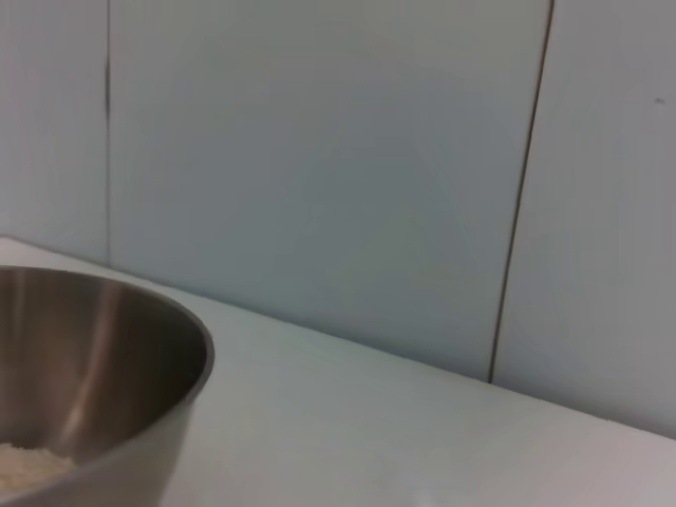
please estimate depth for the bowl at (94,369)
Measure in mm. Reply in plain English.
From the viewpoint of this photo, the bowl at (94,369) is 315 mm away.
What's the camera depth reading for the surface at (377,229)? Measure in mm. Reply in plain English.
From where the picture was taken, the surface at (377,229) is about 495 mm away.
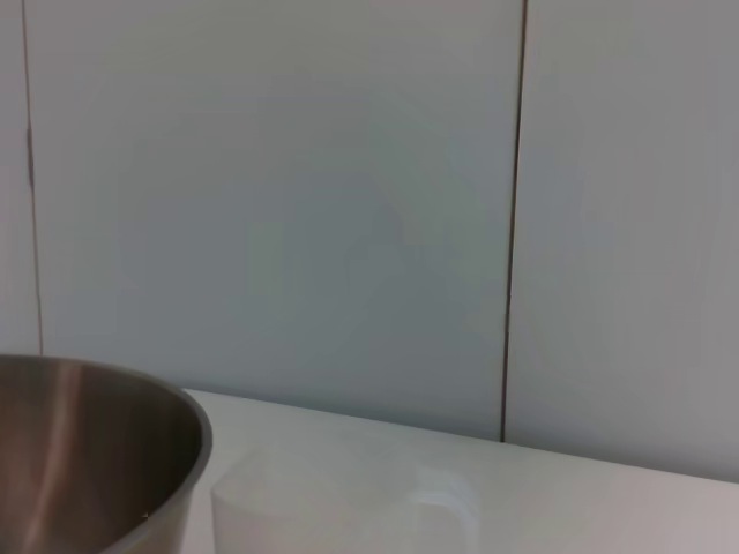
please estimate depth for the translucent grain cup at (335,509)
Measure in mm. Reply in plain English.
From the viewpoint of this photo, the translucent grain cup at (335,509) is 363 mm away.
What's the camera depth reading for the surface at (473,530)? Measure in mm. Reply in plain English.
From where the picture was taken, the surface at (473,530) is about 345 mm away.
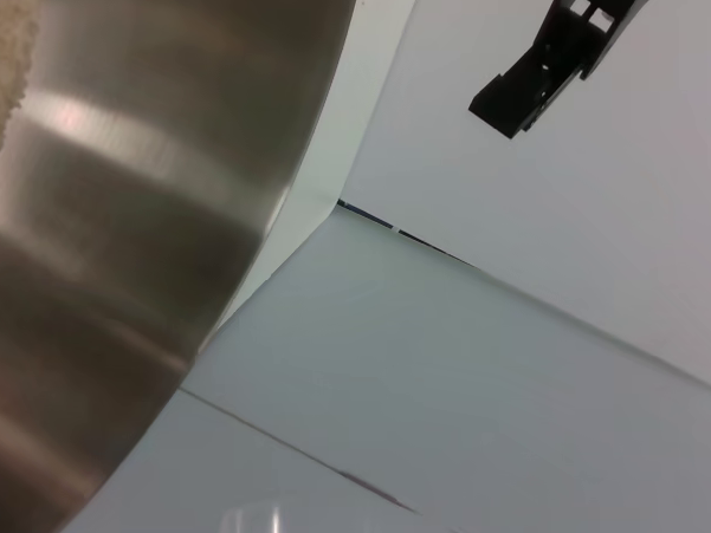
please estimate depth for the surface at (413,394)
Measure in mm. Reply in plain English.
From the viewpoint of this photo, the surface at (413,394) is 652 mm away.
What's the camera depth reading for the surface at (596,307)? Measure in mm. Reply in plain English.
From where the picture was taken, the surface at (596,307) is about 838 mm away.
